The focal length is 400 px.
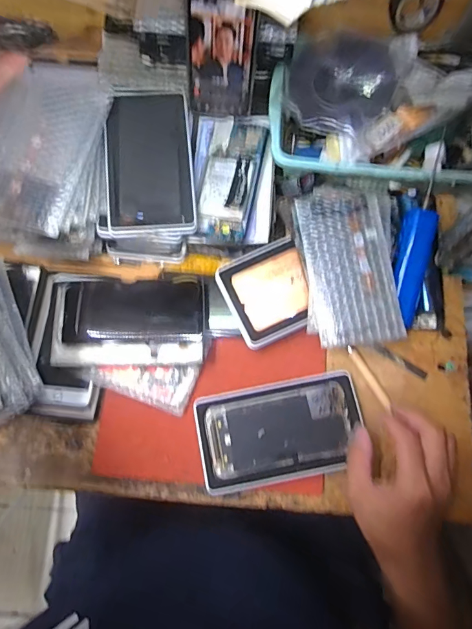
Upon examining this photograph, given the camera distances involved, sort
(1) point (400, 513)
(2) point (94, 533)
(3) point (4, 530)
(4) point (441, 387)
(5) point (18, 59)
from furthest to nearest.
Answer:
(3) point (4, 530) > (2) point (94, 533) > (4) point (441, 387) > (5) point (18, 59) > (1) point (400, 513)

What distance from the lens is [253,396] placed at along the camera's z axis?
455mm

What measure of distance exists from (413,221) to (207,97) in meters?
0.287

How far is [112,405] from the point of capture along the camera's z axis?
45.7cm

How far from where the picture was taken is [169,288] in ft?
1.540

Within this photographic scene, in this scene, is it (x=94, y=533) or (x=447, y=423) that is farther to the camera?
(x=94, y=533)

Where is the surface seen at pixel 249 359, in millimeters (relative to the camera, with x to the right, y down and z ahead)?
(16, 53, 475)

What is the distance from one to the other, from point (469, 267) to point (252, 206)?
0.365 meters

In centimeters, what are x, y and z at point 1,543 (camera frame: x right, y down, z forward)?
(-58.2, 57.0, 99.5)

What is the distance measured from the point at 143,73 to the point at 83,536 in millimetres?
645

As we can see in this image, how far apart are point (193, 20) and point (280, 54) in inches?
4.29

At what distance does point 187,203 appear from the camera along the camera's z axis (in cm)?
47.0

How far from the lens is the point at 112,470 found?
445 millimetres

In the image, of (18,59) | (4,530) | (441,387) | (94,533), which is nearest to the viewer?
(18,59)

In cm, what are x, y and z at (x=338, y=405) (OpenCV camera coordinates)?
(11.5, 10.3, 44.9)

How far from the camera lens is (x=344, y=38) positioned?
0.493 meters

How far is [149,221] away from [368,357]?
30.7 centimetres

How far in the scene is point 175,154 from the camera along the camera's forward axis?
0.484 meters

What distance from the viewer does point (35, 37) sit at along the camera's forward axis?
0.414 metres

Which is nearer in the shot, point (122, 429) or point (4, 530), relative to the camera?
point (122, 429)

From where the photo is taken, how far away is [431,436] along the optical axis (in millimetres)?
370

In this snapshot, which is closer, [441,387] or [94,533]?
[441,387]

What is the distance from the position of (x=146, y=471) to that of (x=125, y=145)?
1.249ft
